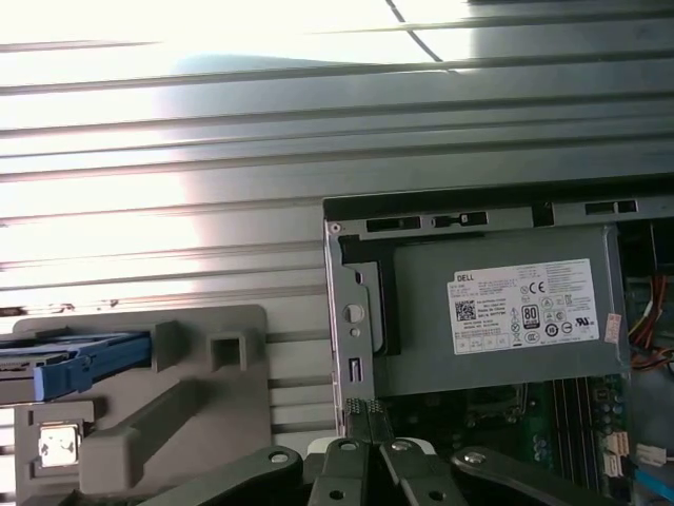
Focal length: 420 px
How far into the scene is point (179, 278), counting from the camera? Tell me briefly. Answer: Looks like 37.2 centimetres.
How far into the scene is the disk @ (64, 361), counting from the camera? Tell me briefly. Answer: Looks like 22.9 centimetres.
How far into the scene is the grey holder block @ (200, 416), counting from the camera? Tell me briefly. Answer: Looks like 36.0 centimetres.
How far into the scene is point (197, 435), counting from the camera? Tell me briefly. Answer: Looks like 35.9 centimetres.
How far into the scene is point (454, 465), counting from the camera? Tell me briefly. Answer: Looks like 9.9 centimetres.
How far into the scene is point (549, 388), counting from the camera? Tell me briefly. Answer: Looks like 35.2 centimetres.
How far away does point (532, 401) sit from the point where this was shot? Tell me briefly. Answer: The depth is 35.3 centimetres.
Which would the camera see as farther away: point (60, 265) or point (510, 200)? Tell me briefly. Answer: Point (60, 265) is further away.
